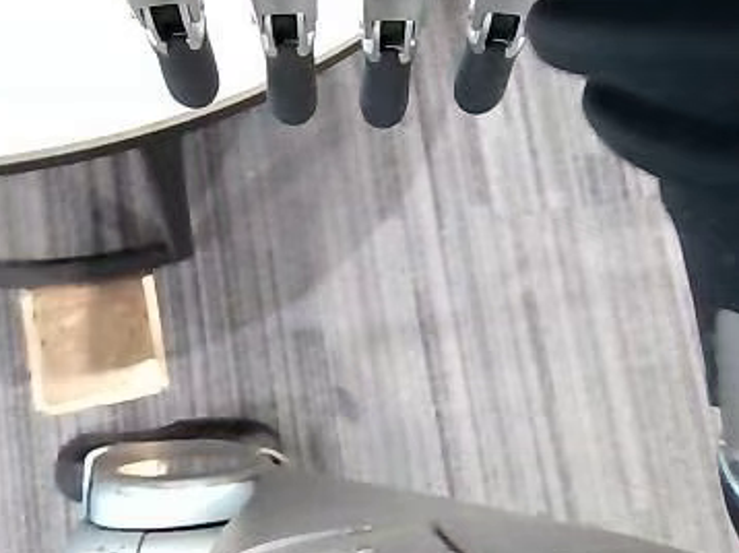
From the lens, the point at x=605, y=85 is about 8.9 centimetres away.
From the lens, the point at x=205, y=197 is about 58.5 centimetres away.
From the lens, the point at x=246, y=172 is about 59.9 centimetres away.
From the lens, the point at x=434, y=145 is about 66.1 centimetres away.
